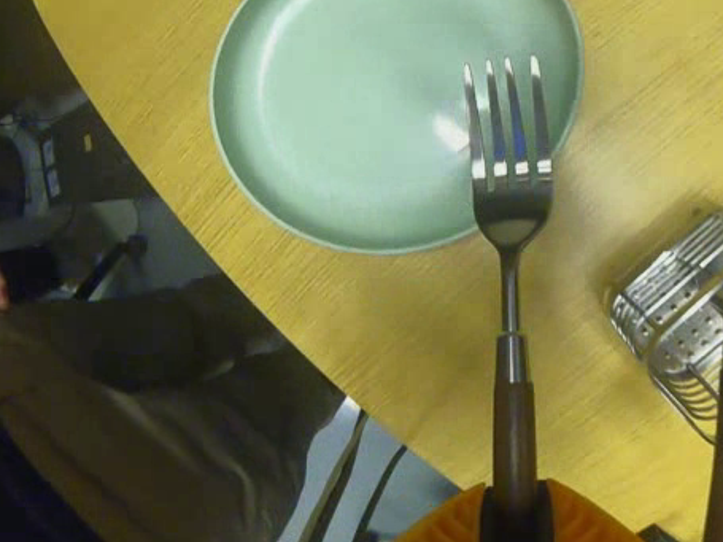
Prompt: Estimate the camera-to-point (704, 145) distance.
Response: approx. 238 mm

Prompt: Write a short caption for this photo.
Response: Gripper holding a fork above a table

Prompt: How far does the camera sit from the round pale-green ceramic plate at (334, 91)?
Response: approx. 293 mm

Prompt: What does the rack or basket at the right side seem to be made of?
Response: Shiny metal

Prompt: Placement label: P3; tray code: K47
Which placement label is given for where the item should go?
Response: The placement label given is P3.

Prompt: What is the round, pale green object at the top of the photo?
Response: A plate

